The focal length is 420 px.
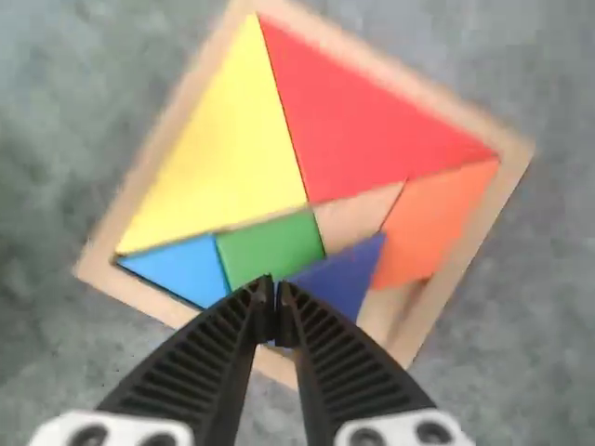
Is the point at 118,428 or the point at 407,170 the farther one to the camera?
the point at 407,170

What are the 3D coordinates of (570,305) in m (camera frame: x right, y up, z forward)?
(0.106, -0.034, 0.162)

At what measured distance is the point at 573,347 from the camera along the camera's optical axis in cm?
16.3

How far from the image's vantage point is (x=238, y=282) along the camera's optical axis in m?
0.15

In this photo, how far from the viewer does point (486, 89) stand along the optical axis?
6.04 inches

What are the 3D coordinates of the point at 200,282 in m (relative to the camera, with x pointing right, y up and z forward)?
(-0.032, -0.023, 0.148)

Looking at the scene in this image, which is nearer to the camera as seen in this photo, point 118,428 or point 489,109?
point 118,428

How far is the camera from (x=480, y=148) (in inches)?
5.79

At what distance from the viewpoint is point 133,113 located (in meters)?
0.15

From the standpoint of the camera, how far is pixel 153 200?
147 millimetres

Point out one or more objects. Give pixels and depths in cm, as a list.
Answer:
- red triangle (358, 122): 14.5 cm
- square wooden tray (507, 181): 14.9 cm
- yellow triangle (228, 158): 14.7 cm
- light blue triangle (181, 268): 14.8 cm
- green square (271, 249): 14.8 cm

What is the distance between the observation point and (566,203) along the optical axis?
158 millimetres

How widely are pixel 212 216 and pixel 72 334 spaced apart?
69 millimetres

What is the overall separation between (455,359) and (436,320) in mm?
23

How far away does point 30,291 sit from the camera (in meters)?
0.15

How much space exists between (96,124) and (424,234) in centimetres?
12.4
